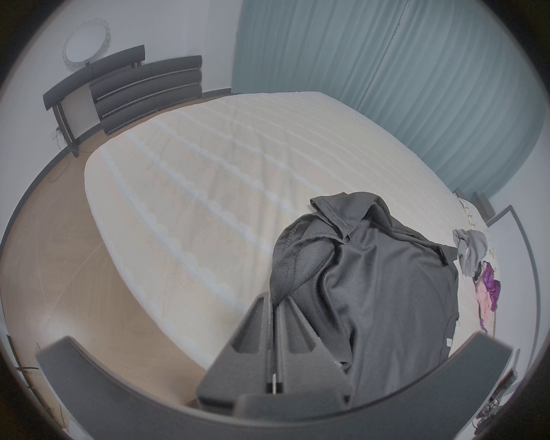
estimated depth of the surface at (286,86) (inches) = 50
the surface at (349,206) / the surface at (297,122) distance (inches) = 15
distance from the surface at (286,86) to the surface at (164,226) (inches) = 73
